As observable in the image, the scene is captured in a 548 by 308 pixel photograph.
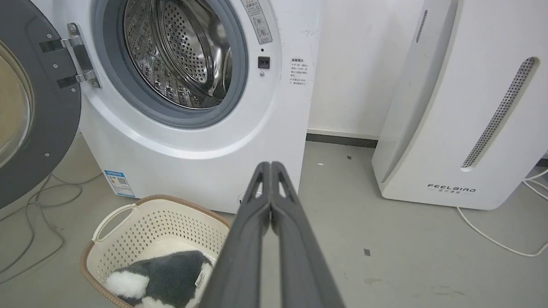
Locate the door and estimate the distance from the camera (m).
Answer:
(17, 121), 0.399 m

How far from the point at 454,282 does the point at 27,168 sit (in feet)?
3.392

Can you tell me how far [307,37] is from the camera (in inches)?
14.70

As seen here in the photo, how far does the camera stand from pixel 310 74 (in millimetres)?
406

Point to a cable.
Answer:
[499, 244]

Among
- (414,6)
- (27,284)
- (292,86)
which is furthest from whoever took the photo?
(414,6)

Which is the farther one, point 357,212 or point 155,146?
point 357,212

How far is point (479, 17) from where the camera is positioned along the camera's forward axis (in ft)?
1.431

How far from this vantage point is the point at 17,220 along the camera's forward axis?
669 millimetres

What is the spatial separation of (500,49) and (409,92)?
20.9cm

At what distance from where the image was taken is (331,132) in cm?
102.6

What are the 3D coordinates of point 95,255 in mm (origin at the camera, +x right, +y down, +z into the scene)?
(-386, 220, 458)

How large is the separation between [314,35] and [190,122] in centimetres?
33.4

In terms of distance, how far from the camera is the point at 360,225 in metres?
0.711

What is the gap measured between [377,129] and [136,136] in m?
0.917

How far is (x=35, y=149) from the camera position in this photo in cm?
42.7

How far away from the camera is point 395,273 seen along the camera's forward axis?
1.932ft

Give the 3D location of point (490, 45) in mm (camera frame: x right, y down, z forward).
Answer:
(450, -226, 458)
